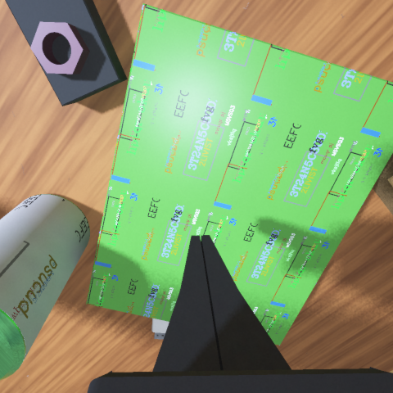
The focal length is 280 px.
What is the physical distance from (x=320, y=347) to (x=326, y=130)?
0.251 m

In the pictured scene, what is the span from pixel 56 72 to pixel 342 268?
283mm

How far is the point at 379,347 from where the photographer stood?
321 mm

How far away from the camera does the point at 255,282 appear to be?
0.743ft

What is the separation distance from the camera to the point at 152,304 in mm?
231

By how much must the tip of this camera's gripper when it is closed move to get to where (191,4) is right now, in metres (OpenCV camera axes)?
(-0.005, -0.148, 0.048)

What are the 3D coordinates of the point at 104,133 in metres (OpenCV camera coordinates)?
(-0.071, -0.049, 0.215)

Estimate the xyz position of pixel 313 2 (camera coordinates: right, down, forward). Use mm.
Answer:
(75, -126, 190)

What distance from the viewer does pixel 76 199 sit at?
0.235 meters

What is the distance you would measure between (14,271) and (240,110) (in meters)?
0.159

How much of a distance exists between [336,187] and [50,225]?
198 mm

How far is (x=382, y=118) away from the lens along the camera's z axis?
18.1 cm

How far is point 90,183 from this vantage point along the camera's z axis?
230 mm

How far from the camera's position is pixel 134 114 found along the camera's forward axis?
6.75 inches

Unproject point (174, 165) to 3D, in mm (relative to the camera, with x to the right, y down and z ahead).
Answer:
(-15, -20, 186)

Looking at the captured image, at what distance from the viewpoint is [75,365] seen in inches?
12.38

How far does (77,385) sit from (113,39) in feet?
1.207

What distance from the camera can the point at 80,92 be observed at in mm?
177

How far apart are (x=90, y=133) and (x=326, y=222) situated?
0.186 meters
